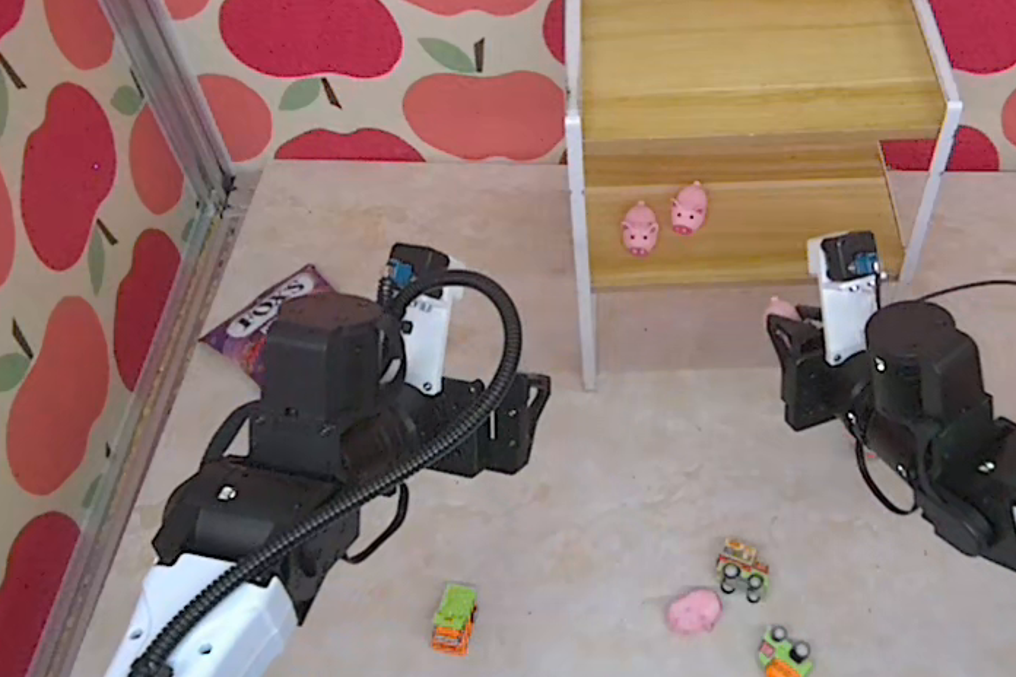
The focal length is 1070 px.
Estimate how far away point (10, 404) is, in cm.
89.8
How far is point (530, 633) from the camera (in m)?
0.901
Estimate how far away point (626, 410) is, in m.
1.042
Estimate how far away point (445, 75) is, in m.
1.165
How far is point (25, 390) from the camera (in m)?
0.909
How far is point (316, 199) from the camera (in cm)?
121.4
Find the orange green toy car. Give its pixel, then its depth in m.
(453, 625), 0.875 m
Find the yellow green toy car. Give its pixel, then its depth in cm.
(740, 568), 90.3 cm
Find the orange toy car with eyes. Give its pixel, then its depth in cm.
(786, 661), 85.9 cm
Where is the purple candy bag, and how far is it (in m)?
(243, 334), 1.062 m
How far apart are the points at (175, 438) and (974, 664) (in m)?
0.756
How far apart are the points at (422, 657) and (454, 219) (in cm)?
49.9
